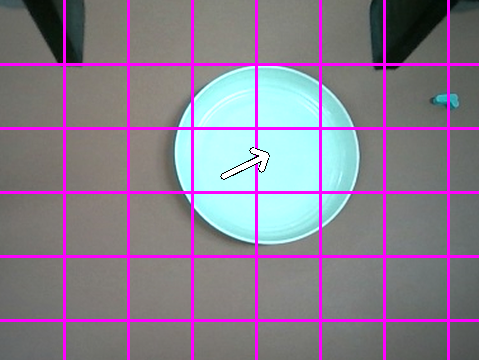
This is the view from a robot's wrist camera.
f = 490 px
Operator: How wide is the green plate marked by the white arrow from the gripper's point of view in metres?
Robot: 0.200 meters.
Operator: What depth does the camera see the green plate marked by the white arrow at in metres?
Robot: 0.548 meters.
